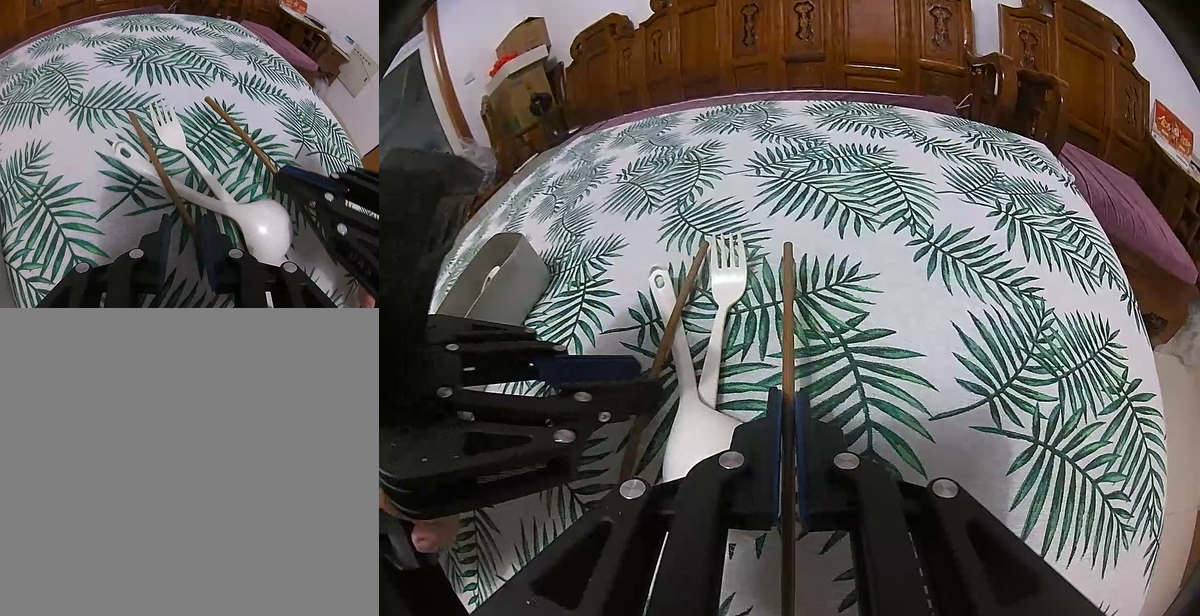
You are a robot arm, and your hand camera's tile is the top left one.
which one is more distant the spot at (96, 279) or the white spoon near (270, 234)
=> the white spoon near (270, 234)
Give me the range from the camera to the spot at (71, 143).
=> 14.4 cm
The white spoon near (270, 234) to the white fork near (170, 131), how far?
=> 12.1 cm
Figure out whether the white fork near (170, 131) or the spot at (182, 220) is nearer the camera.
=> the spot at (182, 220)
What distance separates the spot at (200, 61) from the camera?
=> 25.5 cm
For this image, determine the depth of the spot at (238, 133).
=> 18.4 cm
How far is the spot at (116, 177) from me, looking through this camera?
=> 13.6 cm
